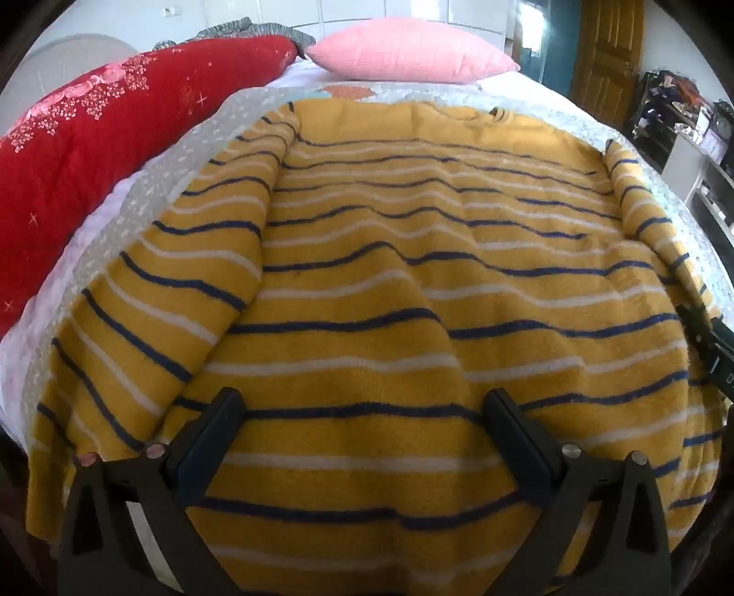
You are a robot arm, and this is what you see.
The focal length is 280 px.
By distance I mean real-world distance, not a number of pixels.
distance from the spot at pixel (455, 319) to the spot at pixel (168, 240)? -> Roughly 19.5 centimetres
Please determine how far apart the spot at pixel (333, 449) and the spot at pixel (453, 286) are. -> Roughly 8.8 centimetres
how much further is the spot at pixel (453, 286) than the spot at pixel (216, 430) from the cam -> Roughly 5.0 centimetres
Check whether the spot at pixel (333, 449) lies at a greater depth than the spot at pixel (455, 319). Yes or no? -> No
